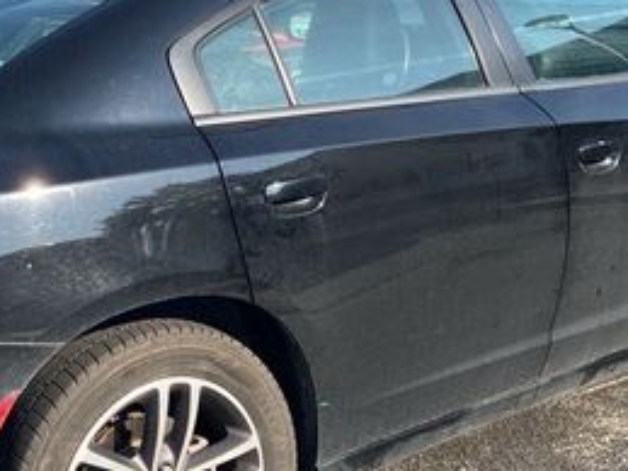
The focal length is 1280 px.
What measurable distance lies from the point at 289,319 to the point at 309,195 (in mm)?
284

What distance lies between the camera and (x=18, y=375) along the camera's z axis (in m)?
2.47

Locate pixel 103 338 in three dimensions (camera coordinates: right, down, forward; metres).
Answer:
(-0.44, 0.21, 2.61)

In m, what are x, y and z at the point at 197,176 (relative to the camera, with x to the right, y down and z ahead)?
(-0.25, -0.13, 2.75)

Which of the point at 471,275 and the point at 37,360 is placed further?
the point at 471,275

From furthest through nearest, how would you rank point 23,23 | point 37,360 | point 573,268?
point 573,268, point 23,23, point 37,360

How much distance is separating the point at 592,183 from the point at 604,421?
3.31ft

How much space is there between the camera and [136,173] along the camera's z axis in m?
2.67

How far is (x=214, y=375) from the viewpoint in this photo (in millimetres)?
2791

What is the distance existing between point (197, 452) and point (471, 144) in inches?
41.9

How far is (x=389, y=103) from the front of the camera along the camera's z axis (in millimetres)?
3214

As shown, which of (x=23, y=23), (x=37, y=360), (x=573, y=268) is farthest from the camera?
(x=573, y=268)

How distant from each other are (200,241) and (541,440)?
175 cm

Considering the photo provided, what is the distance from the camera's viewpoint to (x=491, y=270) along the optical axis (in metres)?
3.34

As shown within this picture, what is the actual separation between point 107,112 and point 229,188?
0.31 meters

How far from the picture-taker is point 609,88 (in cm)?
373

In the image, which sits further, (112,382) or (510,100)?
(510,100)

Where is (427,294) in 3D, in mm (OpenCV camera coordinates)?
(278, 148, 3202)

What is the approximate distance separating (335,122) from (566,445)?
1509 mm

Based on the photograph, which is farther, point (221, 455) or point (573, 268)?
point (573, 268)

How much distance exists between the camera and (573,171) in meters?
3.51

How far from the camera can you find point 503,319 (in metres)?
3.41

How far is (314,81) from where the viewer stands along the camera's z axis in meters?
3.12
